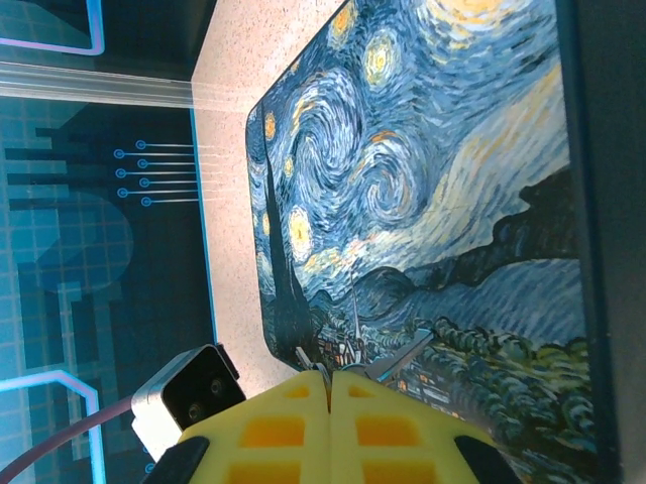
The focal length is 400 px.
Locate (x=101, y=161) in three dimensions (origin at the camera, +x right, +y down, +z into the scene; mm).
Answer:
(-408, -154, 717)

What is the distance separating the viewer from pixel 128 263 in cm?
72.1

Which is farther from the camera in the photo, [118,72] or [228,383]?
[118,72]

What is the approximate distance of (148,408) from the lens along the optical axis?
184 mm

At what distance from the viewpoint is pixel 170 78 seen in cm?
75.3

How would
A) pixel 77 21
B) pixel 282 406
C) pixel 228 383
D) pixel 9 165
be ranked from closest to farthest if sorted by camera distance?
1. pixel 282 406
2. pixel 228 383
3. pixel 77 21
4. pixel 9 165

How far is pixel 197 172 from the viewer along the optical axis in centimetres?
78.6

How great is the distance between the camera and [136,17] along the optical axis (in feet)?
1.884

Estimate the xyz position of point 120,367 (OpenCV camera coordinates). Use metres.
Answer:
(-0.363, 0.216, 0.698)

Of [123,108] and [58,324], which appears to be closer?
[58,324]

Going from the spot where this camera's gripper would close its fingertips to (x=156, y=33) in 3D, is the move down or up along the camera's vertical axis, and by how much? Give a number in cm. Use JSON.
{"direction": "up", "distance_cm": 36.9}

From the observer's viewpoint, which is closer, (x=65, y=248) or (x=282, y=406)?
(x=282, y=406)

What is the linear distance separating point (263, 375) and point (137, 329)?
36.5 cm

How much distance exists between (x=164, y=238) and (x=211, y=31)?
0.378 meters

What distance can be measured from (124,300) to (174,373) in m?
0.602

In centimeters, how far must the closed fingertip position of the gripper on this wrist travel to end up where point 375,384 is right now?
1.5

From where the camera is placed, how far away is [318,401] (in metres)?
0.075

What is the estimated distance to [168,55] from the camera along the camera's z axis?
67.8 cm

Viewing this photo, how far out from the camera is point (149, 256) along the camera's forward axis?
739 millimetres

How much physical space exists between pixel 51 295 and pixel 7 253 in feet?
0.313

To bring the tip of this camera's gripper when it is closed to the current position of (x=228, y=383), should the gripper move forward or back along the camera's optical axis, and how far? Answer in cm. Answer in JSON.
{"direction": "forward", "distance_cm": 11.5}

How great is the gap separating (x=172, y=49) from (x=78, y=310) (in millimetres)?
474

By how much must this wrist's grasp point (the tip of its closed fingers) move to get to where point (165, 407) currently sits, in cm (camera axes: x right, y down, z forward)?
(-7.4, 3.9, 8.5)

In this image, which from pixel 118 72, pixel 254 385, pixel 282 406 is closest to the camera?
pixel 282 406

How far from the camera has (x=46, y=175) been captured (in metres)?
0.677

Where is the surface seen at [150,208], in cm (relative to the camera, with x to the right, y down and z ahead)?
(-33.0, -7.2, 74.8)

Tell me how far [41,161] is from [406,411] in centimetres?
80.5
